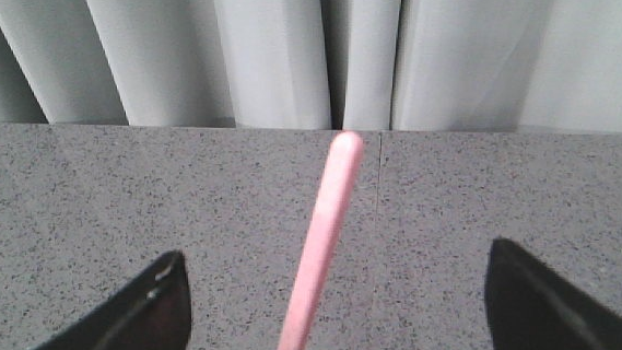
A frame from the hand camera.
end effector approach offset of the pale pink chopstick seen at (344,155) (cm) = 3.1
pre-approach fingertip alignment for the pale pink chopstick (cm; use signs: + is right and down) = (+0.0, -1.8)
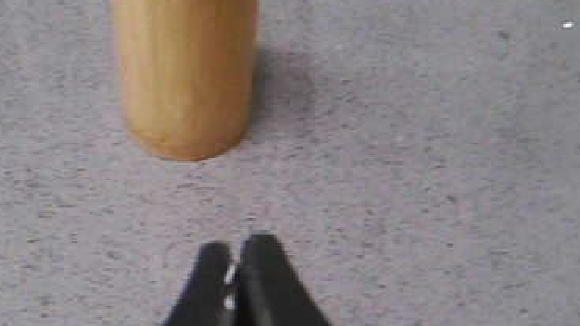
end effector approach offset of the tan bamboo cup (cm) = 26.8
